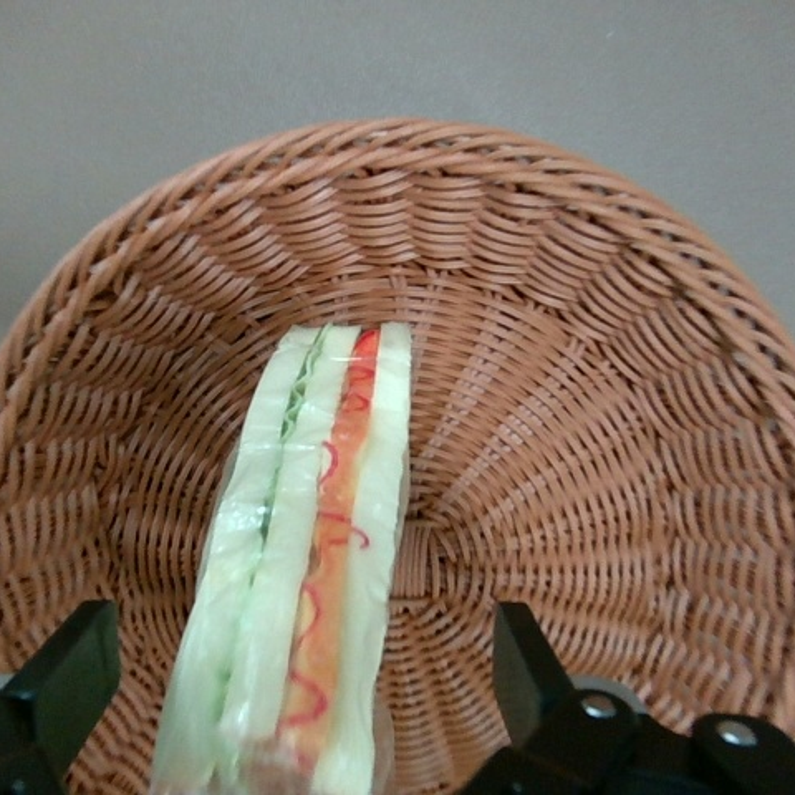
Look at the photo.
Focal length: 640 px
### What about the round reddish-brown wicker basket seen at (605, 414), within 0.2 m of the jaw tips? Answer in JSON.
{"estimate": true}

